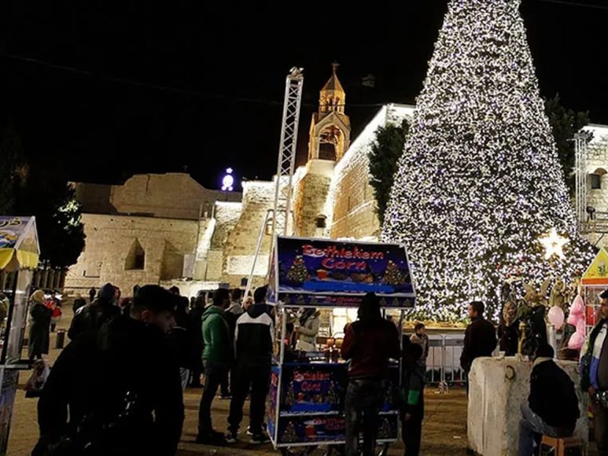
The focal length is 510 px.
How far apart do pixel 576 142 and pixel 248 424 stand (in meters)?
14.5

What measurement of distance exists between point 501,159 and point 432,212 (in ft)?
7.37

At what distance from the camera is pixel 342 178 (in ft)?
98.9

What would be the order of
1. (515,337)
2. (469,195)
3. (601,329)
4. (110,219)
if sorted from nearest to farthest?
1. (601,329)
2. (515,337)
3. (469,195)
4. (110,219)

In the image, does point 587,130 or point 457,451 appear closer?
point 457,451

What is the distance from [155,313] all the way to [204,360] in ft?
12.5

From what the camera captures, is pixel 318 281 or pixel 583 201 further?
pixel 583 201

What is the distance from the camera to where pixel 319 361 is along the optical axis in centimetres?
512

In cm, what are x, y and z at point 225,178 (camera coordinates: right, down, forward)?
(-779, -491, 5195)

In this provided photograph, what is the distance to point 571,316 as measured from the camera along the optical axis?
25.4ft

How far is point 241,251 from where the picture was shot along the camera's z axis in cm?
3626

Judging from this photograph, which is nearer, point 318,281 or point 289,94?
point 318,281

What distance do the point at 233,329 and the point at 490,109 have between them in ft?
29.6

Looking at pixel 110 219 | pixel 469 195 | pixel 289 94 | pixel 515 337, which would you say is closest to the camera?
pixel 515 337

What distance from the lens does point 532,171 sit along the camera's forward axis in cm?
1278

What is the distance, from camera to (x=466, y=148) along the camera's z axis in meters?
12.9

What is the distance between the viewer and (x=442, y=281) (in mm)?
12420

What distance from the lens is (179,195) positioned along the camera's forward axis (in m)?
47.3

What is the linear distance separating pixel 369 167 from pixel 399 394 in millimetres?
17229

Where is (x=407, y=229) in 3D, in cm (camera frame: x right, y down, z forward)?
(267, 3, 1296)

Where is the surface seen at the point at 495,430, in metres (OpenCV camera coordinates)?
(1.75, 1.86, 4.55)

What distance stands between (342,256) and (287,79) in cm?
1066

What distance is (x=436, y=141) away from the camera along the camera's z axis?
43.3 feet
